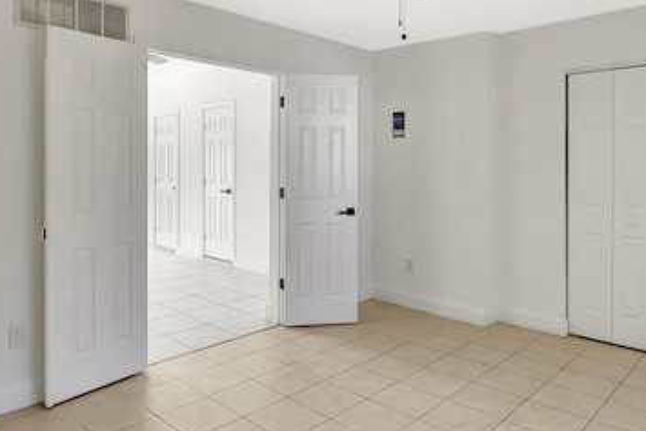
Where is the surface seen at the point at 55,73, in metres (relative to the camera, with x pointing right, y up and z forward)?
(-1.51, 0.80, 2.60)

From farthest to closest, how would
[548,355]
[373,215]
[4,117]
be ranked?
[373,215] > [548,355] > [4,117]

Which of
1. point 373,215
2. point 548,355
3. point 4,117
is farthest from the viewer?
point 373,215

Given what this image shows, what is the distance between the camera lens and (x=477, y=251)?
175 inches

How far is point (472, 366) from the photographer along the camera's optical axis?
3.54 meters

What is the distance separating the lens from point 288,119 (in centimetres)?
413

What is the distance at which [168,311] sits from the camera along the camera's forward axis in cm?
463

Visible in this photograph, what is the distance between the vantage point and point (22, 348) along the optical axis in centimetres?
274

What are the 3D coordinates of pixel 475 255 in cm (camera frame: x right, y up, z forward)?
(134, -34, 446)

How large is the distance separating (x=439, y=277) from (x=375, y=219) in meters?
0.88

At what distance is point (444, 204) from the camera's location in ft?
15.2

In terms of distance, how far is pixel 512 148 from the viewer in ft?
14.4

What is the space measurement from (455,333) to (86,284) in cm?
291

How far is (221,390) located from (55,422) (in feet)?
3.03

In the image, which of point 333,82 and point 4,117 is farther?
point 333,82

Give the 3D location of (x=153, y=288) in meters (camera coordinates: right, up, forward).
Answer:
(-1.94, -0.81, 5.50)

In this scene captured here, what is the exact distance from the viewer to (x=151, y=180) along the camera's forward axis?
7720 millimetres

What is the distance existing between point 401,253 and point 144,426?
299 cm

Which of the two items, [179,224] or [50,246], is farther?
[179,224]

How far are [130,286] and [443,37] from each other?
135 inches

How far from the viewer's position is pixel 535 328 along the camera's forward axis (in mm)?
4363

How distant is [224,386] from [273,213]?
1.62 m
